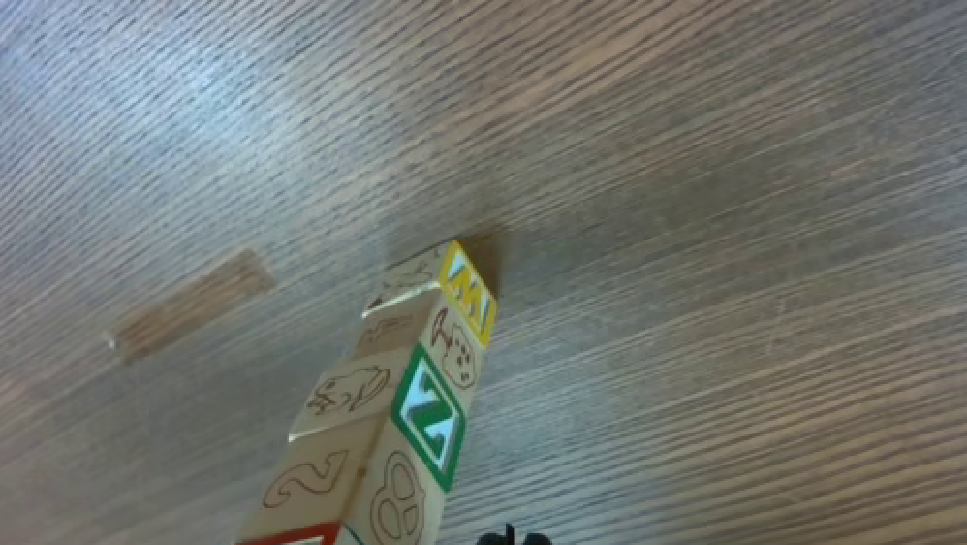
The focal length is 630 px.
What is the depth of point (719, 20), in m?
0.170
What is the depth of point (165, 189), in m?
0.220
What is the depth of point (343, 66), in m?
0.189
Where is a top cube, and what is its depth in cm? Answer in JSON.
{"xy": [440, 268], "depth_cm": 20.3}
